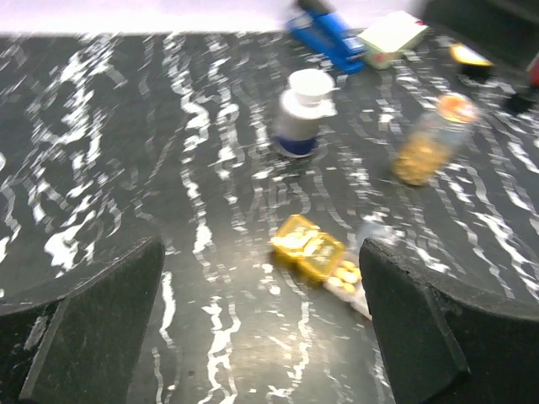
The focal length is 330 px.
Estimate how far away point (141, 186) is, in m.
0.339
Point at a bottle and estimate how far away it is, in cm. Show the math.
Position in the image: (306, 104)
Edge pixels: (282, 153), (321, 71)
Span in the image = sqrt((321 - 282)^2 + (153 - 71)^2) = 91 px
Actual span ≈ 9.7 cm
Distance = focal length * actual span / span in the image = 330 * 9.7 / 91 = 35.2 cm
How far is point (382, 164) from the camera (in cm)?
39.4
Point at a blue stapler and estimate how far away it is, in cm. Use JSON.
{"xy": [317, 27], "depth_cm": 50.2}
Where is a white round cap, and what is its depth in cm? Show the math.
Position in the image: (312, 84)
Edge pixels: (303, 70), (322, 100)
Span in the image = sqrt((322 - 303)^2 + (100 - 70)^2) = 36 px
Actual span ≈ 3.7 cm
Distance = focal length * actual span / span in the image = 330 * 3.7 / 36 = 33.9 cm
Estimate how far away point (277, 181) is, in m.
0.363
